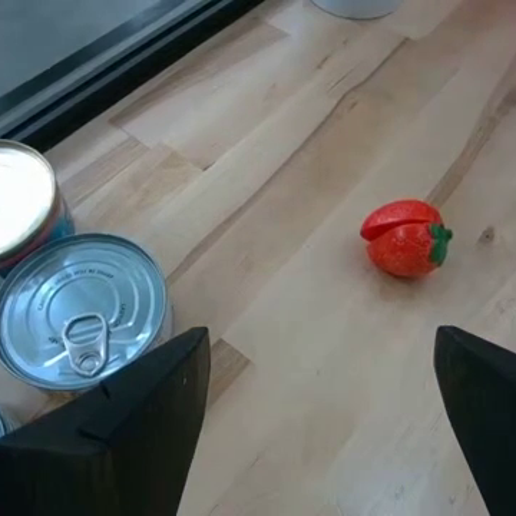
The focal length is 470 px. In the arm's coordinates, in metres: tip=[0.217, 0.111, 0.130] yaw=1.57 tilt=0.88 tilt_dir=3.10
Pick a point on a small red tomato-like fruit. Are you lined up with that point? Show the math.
Small red tomato-like fruit: at (402, 212)
Where the gripper would land if lowered straight down: (291, 446)
Gap right in the image: about 0.062 m
Gap up in the image: about 0.120 m
Image right, in the arm's axes = (cos(yaw), sin(yaw)) = (cos(1.57), sin(1.57)) = (0.001, 1.000)
Image up, in the arm's axes = (-sin(yaw), cos(yaw)) = (-1.000, 0.001)
Move = gap right * image right + gap up * image up = 0.062 * (0.001, 1.000) + 0.120 * (-1.000, 0.001) = (-0.120, 0.062) m
New position = tip + move = (0.217, 0.111) + (-0.120, 0.062) = (0.097, 0.173) m
Length of the move = sqrt((-0.120)^2 + 0.062^2) = 0.135 m
Lined up (within 0.02 m)? 0.135 >= 0.02, so no
